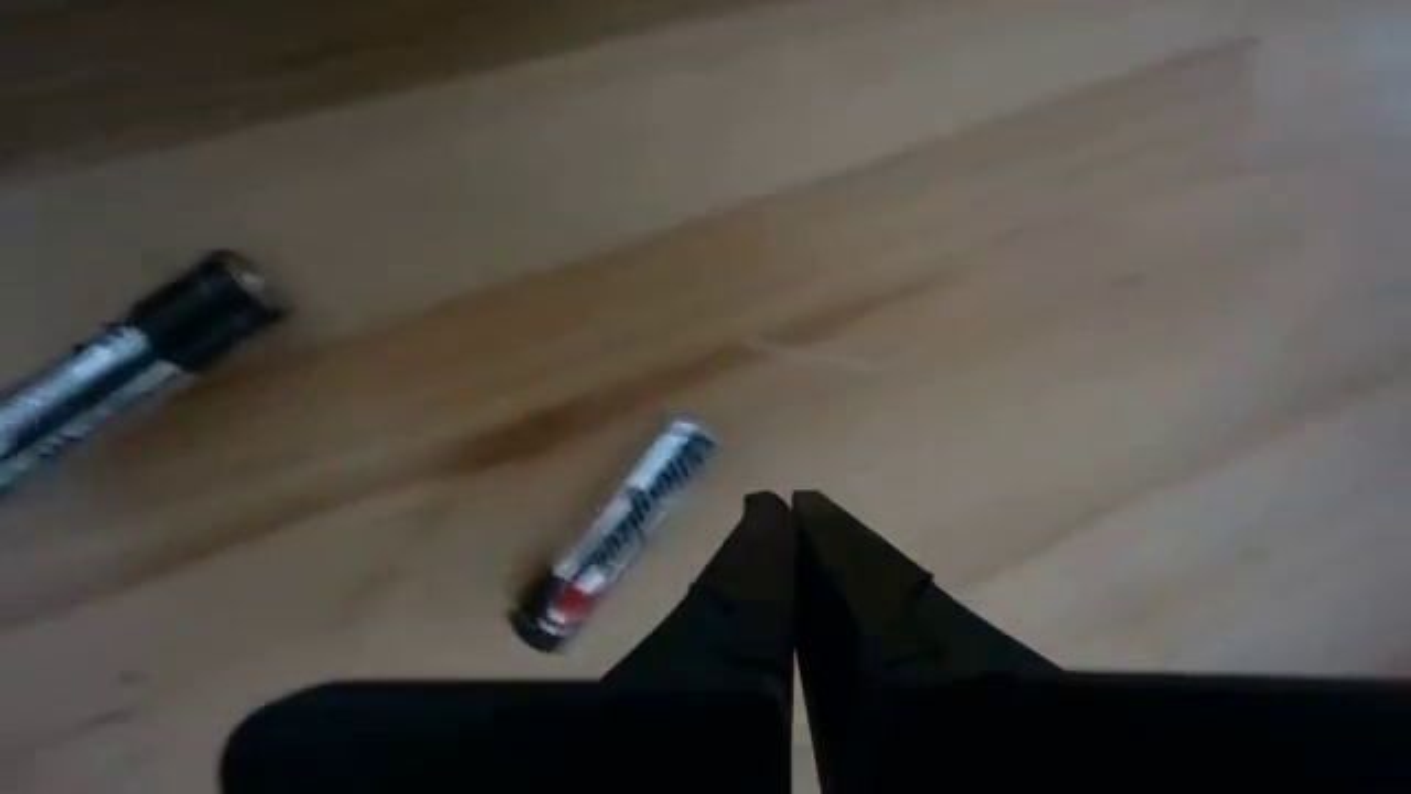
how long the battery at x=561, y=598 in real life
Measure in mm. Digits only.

47

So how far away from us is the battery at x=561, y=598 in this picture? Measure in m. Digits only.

0.118

